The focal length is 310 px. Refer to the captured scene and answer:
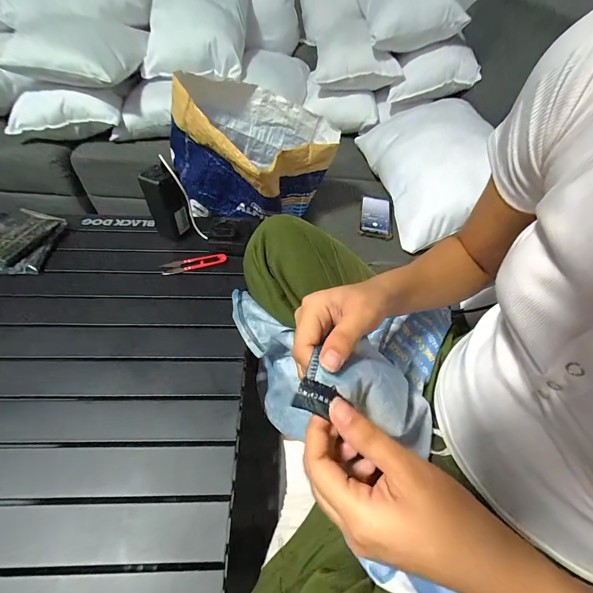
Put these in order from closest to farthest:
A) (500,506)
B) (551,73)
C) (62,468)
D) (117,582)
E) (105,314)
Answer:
(551,73) < (500,506) < (117,582) < (62,468) < (105,314)

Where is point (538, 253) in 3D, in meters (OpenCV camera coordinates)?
(0.177, -0.031, 0.226)

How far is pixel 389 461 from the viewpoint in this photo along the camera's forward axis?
0.170m

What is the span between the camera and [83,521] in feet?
1.092

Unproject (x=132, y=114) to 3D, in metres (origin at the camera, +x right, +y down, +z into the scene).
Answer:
(-0.482, -0.534, 0.908)

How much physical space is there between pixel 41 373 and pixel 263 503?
0.496 metres

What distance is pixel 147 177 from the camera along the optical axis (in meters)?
0.535

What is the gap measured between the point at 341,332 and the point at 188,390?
0.300 meters

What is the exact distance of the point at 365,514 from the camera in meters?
0.160

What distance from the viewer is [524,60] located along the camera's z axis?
92.4 centimetres

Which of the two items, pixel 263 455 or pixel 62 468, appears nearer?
pixel 62 468

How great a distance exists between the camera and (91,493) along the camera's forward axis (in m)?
0.350

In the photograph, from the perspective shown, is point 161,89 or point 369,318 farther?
point 161,89

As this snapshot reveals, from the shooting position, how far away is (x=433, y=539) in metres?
0.154

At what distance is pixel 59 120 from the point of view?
37.06 inches

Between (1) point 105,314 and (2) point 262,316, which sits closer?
(2) point 262,316

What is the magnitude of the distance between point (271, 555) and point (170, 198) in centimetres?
56.4

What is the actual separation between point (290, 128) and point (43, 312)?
60.7 centimetres

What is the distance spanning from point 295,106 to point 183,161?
0.860 feet

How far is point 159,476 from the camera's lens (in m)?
0.365

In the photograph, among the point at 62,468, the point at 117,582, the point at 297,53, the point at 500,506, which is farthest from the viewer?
the point at 297,53

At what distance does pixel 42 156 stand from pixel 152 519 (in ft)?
3.503

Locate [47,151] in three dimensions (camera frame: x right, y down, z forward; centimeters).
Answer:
(-73.8, -43.0, 91.5)
